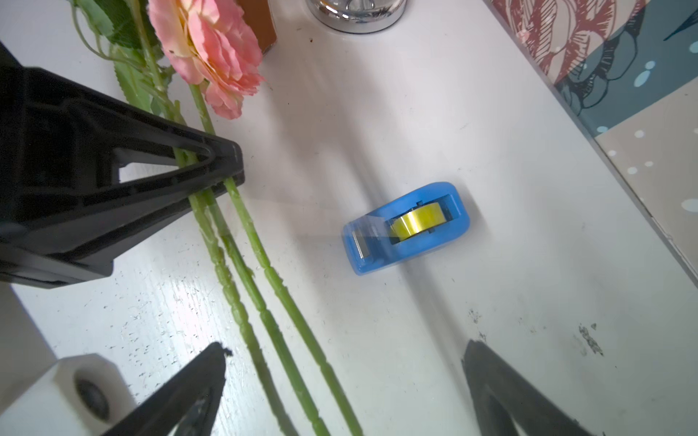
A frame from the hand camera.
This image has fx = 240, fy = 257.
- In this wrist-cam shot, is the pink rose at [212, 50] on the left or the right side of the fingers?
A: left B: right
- A
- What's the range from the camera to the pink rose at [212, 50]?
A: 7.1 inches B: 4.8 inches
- B
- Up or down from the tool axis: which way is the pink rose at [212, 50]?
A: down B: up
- B
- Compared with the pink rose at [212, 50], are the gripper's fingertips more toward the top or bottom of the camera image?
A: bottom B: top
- A
